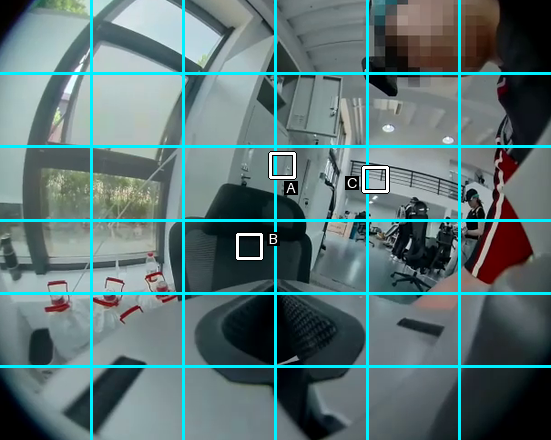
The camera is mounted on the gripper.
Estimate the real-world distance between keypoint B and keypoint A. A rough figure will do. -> 46 cm.
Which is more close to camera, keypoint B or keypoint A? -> Keypoint B.
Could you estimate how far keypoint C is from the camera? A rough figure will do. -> 471 cm.
